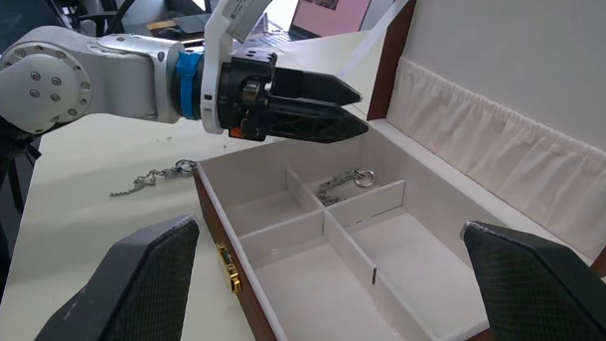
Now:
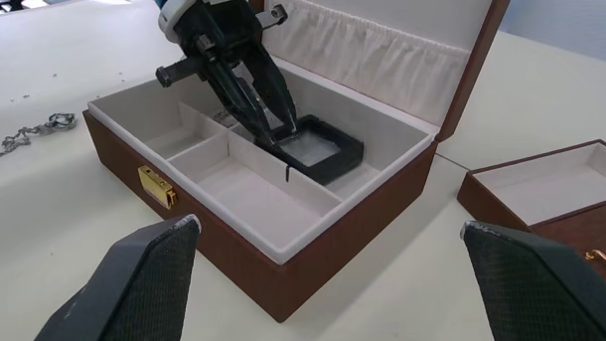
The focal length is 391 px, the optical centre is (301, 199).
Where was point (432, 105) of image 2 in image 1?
[584, 230]
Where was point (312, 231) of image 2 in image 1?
out of view
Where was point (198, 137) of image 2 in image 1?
[298, 206]
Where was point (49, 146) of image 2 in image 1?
[169, 189]
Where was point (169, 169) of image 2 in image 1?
[238, 251]
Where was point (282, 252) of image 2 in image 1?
out of view
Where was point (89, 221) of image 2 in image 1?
hidden
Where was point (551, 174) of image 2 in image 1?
out of view
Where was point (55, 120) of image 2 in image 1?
[179, 166]
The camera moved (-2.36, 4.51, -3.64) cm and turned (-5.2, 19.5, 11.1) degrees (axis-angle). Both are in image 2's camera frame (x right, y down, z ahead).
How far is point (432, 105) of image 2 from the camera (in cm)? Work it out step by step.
Match in image 1: (584, 230)
Lens distortion: small
Corrected for the turn = (584, 230) rotated by (5.2, -19.5, -11.1) degrees = (414, 157)
Shift in y = 157 − 105 = 52 px
Pixels from centre = 157 − 199 = -42 px
Depth = (focal length × move down − pixels from centre × move ahead) / shift = (391 × 4.51 − (-42) × (-3.64)) / 52 = (1763.41 − 152.88) / 52 = 1610.53 / 52 = 31.0 cm
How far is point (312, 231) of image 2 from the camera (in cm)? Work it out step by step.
Match in image 1: out of view, so can't triangulate
Depth by eye ≈ 21.4 cm
